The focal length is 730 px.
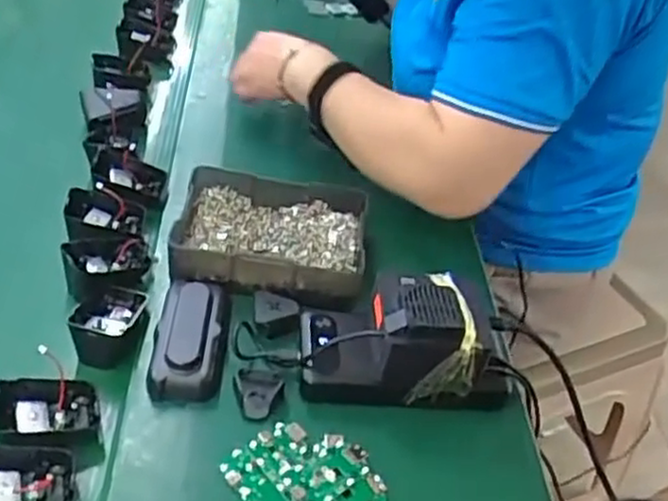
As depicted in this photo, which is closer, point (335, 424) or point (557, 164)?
point (335, 424)

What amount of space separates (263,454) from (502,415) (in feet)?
0.613

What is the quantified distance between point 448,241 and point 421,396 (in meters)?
0.179

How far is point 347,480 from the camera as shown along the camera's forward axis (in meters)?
0.482

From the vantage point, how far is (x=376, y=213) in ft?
2.141

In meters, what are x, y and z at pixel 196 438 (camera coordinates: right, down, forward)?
(-0.095, 0.130, 0.500)

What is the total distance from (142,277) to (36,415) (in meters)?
0.167

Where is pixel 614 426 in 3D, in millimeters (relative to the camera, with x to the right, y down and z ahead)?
(382, 241, 1022)

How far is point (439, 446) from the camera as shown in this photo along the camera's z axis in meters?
0.554

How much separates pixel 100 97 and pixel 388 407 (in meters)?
0.451

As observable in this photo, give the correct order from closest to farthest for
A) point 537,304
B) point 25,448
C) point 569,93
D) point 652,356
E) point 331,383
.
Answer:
point 25,448 < point 331,383 < point 569,93 < point 537,304 < point 652,356

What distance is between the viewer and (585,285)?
841 millimetres

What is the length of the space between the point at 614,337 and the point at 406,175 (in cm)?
48.0

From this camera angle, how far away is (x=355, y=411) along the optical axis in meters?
0.542

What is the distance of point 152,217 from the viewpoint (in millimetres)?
677

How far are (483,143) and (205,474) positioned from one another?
355mm

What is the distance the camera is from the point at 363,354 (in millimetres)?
517

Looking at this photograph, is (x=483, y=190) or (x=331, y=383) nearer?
(x=331, y=383)

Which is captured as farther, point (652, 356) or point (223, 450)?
point (652, 356)

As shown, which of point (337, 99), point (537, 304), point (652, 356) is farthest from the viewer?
point (652, 356)

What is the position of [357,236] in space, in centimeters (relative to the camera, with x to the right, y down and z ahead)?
(2.0, -1.2, 63.0)

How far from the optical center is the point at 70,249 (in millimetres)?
586

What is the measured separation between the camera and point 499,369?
553 mm
